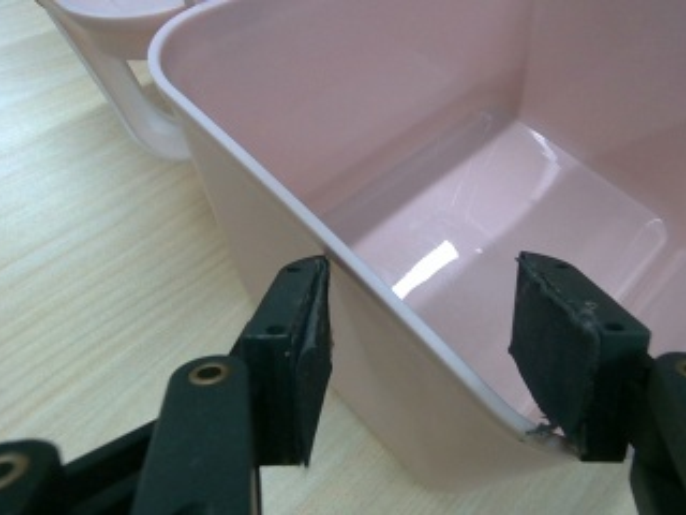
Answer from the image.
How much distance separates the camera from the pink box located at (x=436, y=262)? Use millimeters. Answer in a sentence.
The range from the camera to the pink box located at (x=436, y=262) is 241 mm.
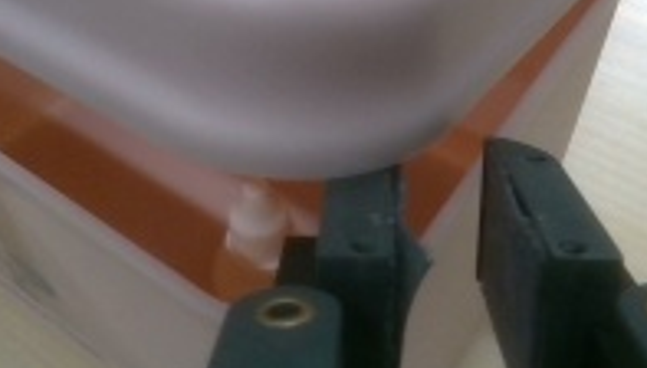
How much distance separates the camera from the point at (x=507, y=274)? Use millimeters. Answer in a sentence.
The range from the camera to the point at (x=507, y=274) is 85 mm.
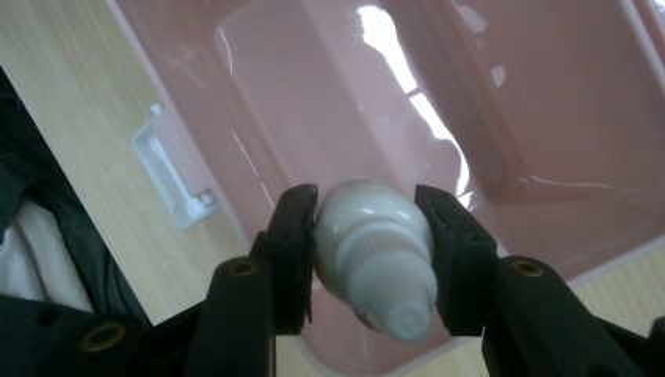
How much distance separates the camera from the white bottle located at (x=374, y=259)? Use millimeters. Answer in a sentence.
The range from the camera to the white bottle located at (x=374, y=259) is 71 mm.
